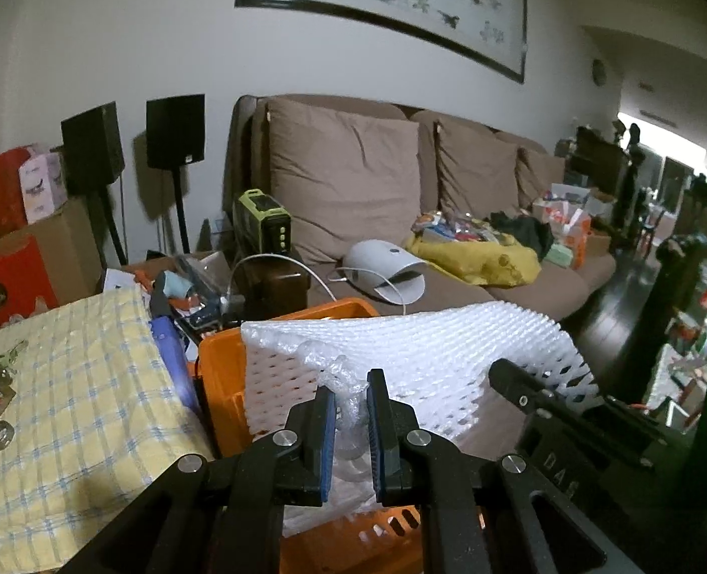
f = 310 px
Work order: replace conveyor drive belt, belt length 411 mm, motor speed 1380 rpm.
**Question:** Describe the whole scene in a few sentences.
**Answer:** A cluttered living room has a long sofa with large cushions against a pale wall, beneath a framed picture. Two dark speakers on stands are on the left, near a surface covered with a checked cloth. In front, a dark two-fingered gripper is holding white foam netting over a plastic basket.

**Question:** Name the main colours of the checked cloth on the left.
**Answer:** Pale yellow, blue and white

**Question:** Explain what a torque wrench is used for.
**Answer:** A torque wrench is used to tighten a nut or bolt to a specific torque.

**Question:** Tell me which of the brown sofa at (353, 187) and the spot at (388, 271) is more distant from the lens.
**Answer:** Farther: the brown sofa

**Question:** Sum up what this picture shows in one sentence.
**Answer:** A dark gripper holds white foam packaging over a basket in a cluttered living room with a sofa.

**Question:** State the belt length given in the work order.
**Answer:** The belt length is 411 mm.

